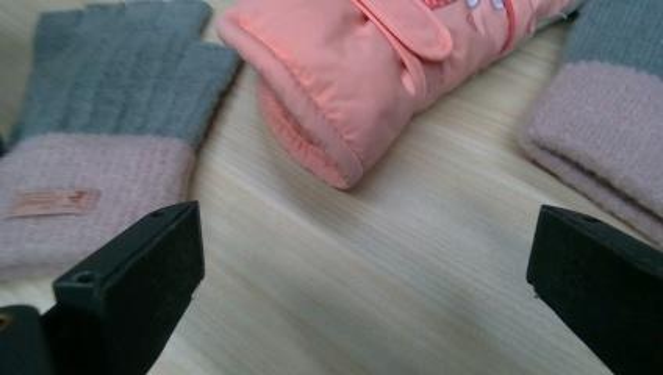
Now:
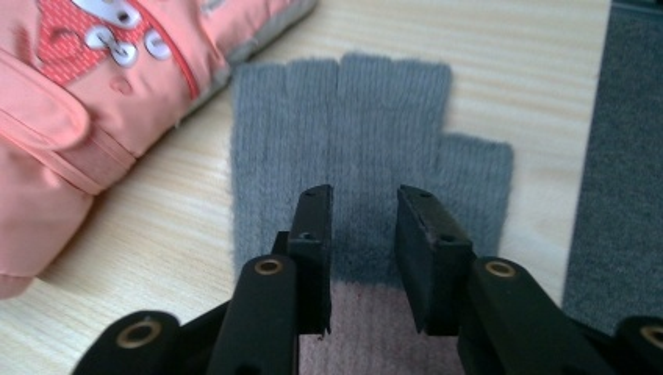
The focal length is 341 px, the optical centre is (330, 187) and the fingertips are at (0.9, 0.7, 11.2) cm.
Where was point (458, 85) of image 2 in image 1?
out of view
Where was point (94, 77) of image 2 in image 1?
[453, 9]
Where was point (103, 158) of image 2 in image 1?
[439, 82]
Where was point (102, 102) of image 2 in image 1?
[458, 32]
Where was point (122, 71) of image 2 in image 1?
[469, 10]
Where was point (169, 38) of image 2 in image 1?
out of view
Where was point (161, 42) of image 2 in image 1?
out of view
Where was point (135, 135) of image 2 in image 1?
[464, 69]
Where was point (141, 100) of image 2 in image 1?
[482, 39]
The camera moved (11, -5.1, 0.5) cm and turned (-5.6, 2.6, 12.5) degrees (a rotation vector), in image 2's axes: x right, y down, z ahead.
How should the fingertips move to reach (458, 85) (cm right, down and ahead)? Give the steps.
Same point in image 1: out of view, so can't triangulate
Estimated depth ≈ 14.8 cm
Right of the camera = (x - centre x) · depth / focal length = (458 - 330) · 14.8 / 341 = 5.6 cm
Down from the camera = (y - centre y) · depth / focal length = (85 - 187) · 14.8 / 341 = -4.4 cm
Offset = (right, down, depth) - fingertips = (5.6, -4.4, 14.8) - (0.9, 0.7, 11.2) = (4.7, -5.1, 3.6) cm
Would the fingertips close on that exact spot? no
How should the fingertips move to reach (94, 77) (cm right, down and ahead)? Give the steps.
Same point in image 1: (453, 9)
Lens distortion: small
With the camera's turn undone = (453, 9) rotated by (5.6, -2.6, -12.5) degrees = (396, -55)
Shift in x = 396 - 94 = 302 px
Pixels from centre = 396 - 330 = 66 px
Depth = (focal length · move right - pixels from centre · move ahead) / shift = (341 · 11 - 66 · 0.5) / 302 = (3751 - 33) / 302 = 3718 / 302 = 12.3 cm
Right of the camera = (x - centre x) · depth / focal length = (94 - 330) · 12.3 / 341 = -8.5 cm
Down from the camera = (y - centre y) · depth / focal length = (77 - 187) · 12.3 / 341 = -4.0 cm
Offset = (right, down, depth) - fingertips = (-8.5, -4.0, 12.3) - (0.9, 0.7, 11.2) = (-9.4, -4.7, 1.1) cm
Would the fingertips close on that exact spot? no
